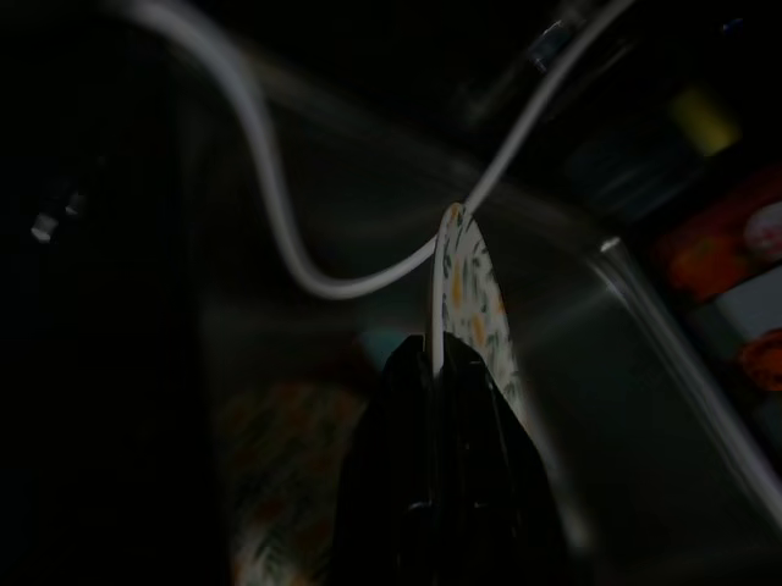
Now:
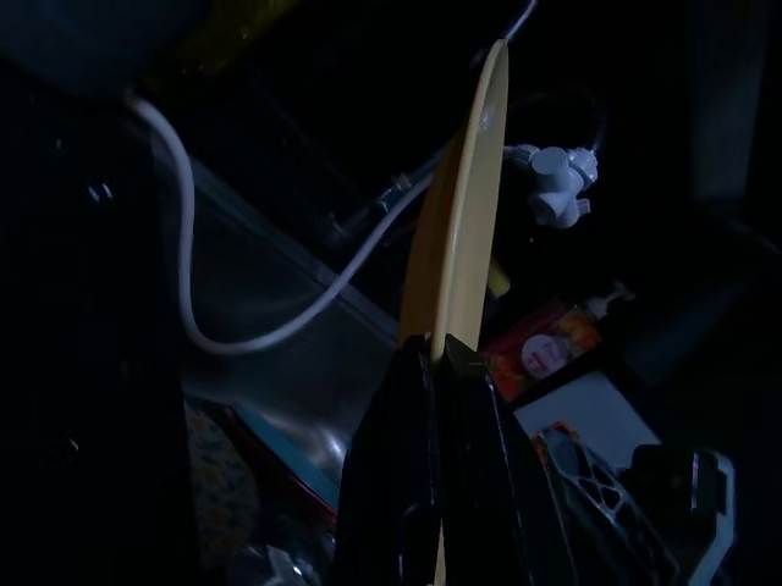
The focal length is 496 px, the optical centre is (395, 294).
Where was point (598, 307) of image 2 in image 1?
out of view
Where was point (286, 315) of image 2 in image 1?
[422, 236]
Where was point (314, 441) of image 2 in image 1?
hidden
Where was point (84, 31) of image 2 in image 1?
out of view
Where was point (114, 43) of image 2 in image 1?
out of view
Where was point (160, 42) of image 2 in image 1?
out of view
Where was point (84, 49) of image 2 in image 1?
out of view
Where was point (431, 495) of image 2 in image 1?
on the gripper
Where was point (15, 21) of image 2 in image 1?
out of view
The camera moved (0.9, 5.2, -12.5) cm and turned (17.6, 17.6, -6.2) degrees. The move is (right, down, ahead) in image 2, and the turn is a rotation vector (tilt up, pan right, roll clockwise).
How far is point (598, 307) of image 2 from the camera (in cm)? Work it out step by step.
In image 1: out of view, so can't triangulate
Depth ≈ 73.2 cm
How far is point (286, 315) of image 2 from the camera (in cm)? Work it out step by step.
In image 1: (422, 236)
Lens distortion: small
Corrected for the turn = (422, 236) rotated by (-17.6, -17.6, 6.2) degrees = (263, 386)
Disparity in y = 386 - 315 = 71 px
Pixels from centre = 386 - 294 = 92 px
Depth = (focal length * move down - pixels from centre * move ahead) / disparity = (496 * 5.2 - 92 * (-12.5)) / 71 = (2579.2 - (-1150)) / 71 = 3729.2 / 71 = 52.5 cm
